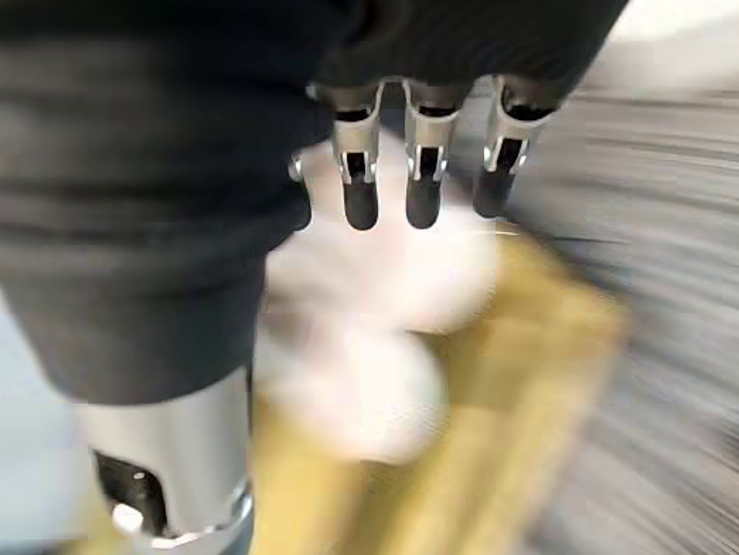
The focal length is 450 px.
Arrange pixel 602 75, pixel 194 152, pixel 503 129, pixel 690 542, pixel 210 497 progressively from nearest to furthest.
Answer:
pixel 194 152, pixel 210 497, pixel 503 129, pixel 690 542, pixel 602 75

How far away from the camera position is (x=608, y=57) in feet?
1.982

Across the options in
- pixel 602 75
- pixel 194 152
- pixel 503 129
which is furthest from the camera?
pixel 602 75

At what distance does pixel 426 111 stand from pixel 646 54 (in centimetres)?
61.2

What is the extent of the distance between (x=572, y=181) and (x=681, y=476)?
0.411m

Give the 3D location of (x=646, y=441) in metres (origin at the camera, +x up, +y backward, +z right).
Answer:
(-0.202, -0.554, 0.339)

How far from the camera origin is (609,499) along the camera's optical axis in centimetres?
55.7

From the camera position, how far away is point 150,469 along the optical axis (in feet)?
0.201

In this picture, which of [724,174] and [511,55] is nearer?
[511,55]

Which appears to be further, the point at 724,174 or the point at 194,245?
the point at 724,174

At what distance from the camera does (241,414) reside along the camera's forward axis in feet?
0.228

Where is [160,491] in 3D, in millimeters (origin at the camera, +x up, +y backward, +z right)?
(-33, -63, -32)

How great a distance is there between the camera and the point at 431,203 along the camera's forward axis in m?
0.181

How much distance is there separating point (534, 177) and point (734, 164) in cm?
23.6

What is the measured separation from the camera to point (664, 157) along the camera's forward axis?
24.63 inches

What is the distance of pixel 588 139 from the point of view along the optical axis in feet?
2.263

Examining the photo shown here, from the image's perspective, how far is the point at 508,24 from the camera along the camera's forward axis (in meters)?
0.068

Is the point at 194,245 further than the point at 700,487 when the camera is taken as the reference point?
No

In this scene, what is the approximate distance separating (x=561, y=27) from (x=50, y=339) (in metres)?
0.083

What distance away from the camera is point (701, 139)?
605 millimetres

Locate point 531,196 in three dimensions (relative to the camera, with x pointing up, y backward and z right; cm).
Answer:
(12.4, -71.9, 25.0)

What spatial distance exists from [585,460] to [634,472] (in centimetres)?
5.5

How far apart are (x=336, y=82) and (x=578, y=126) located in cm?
72.7
